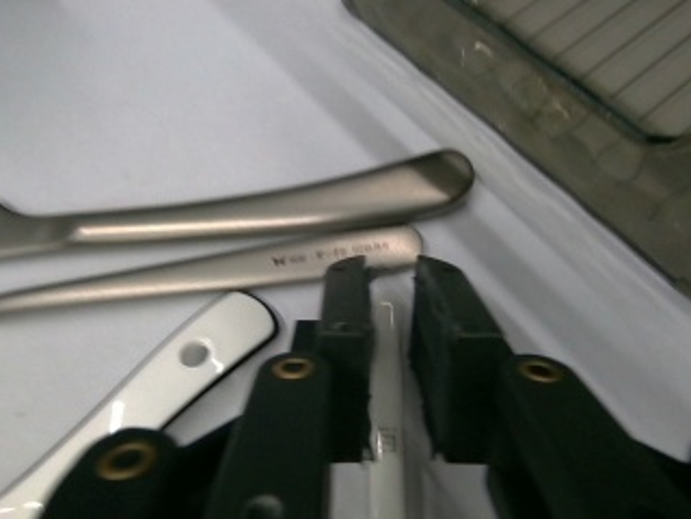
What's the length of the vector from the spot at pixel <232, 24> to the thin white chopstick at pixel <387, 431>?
0.141 m.

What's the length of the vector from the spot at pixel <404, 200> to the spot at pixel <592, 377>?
0.061 m.

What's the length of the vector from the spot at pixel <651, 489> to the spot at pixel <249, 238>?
0.102 m.

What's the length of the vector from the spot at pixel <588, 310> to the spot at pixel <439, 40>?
0.081 m.

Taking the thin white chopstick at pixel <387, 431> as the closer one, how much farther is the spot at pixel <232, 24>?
0.056 m.

